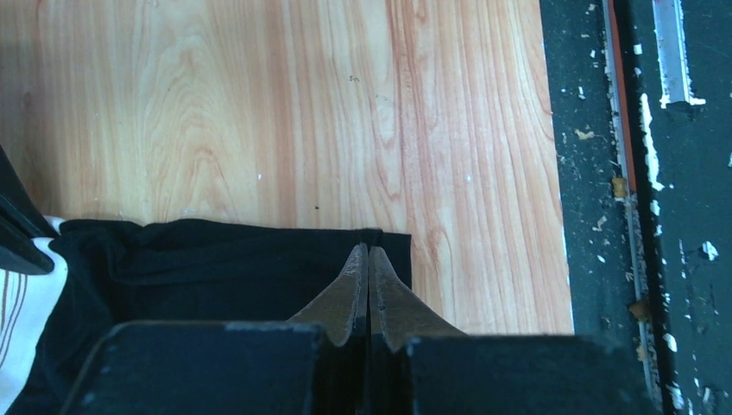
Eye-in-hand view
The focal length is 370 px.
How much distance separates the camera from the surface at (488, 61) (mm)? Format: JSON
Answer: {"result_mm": 171}
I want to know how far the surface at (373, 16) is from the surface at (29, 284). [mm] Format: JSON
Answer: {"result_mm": 211}
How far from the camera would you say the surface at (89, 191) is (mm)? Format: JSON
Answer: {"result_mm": 190}
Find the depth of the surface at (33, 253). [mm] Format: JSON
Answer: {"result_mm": 169}
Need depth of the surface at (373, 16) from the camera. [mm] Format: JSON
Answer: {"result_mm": 177}
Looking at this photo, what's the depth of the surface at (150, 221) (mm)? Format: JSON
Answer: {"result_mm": 186}
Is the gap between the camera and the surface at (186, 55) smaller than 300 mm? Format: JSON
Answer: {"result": true}
